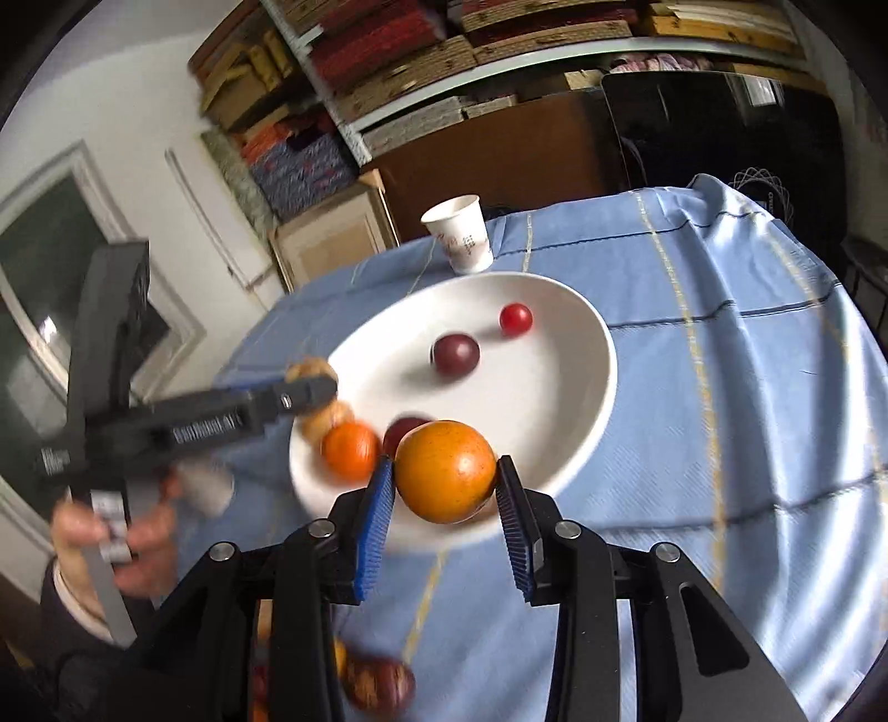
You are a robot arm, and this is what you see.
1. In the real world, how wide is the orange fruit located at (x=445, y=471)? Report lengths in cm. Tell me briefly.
Approximately 3.4 centimeters.
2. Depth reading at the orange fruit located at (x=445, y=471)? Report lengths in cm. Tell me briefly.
That's 10.6 centimeters.
